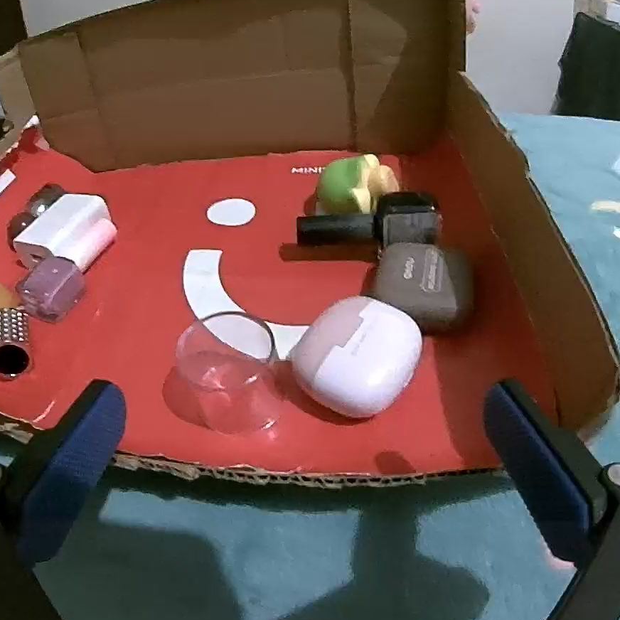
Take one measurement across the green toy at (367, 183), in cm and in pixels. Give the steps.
Real size ≈ 5.1 cm
Endpoints: (316, 185), (399, 183)
Size in pixels = sqrt((399 - 316)^2 + (185 - 183)^2) = 83 px
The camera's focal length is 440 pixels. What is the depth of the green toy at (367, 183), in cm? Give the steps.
Depth = focal length * real size / size in pixels = 440 * 5.1 / 83 = 27.0 cm
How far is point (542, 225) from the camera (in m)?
0.14
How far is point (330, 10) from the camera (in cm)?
26.5
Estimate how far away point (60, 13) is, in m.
1.15
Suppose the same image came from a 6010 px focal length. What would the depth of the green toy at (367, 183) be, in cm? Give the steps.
Depth = focal length * real size / size in pixels = 6010 * 5.1 / 83 = 369.3 cm
